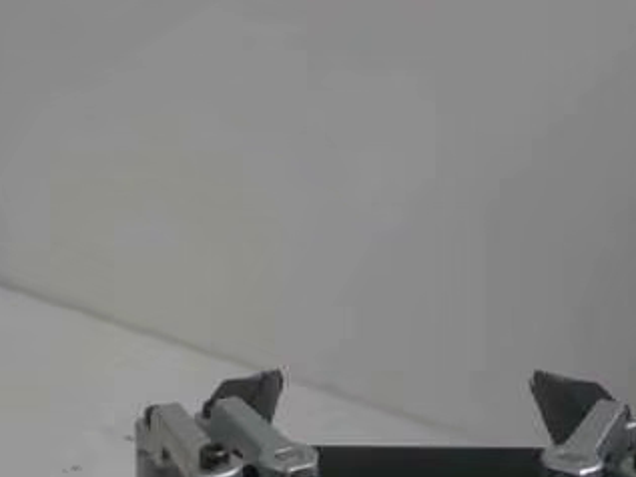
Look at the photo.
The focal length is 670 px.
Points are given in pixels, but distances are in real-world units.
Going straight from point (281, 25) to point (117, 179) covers 7.5 inches.
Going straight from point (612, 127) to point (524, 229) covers 3.9 inches.
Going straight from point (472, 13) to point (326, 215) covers 7.5 inches.
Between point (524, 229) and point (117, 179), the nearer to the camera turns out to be point (524, 229).
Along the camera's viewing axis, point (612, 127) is 18.5 inches out.
